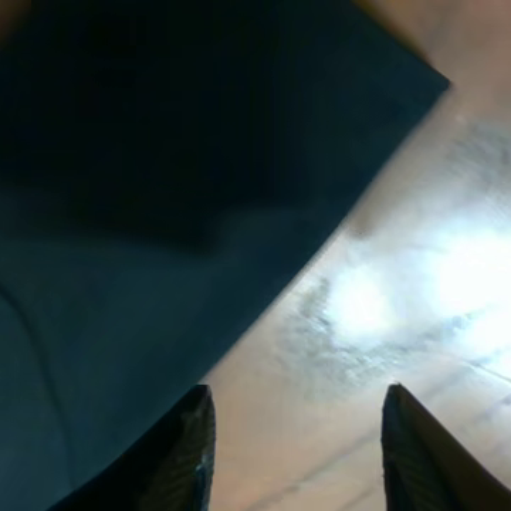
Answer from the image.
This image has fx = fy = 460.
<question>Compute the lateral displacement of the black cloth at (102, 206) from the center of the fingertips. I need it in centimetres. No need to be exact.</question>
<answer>Left 5 cm</answer>
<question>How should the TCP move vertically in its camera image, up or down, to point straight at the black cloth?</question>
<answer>Up</answer>
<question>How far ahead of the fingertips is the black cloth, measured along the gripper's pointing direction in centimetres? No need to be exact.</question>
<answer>4 cm</answer>
